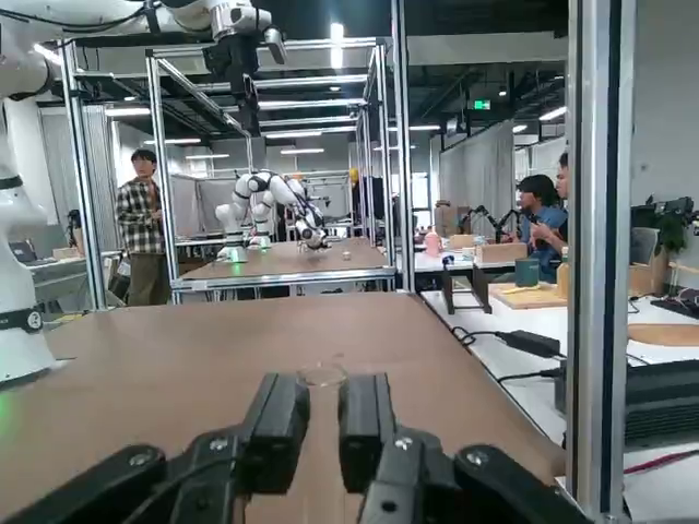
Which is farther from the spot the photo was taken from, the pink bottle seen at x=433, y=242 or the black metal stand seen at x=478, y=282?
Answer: The pink bottle.
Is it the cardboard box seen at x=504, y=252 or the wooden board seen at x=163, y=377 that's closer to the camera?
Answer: The wooden board.
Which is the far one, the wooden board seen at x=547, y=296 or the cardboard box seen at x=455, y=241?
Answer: The cardboard box.
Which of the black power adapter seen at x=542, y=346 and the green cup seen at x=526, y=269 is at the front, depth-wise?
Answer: The black power adapter.
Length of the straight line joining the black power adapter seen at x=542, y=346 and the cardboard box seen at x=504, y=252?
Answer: 1.498 m.
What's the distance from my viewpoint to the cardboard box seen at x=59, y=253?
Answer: 4.299 m.
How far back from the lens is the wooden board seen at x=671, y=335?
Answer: 0.949 m.
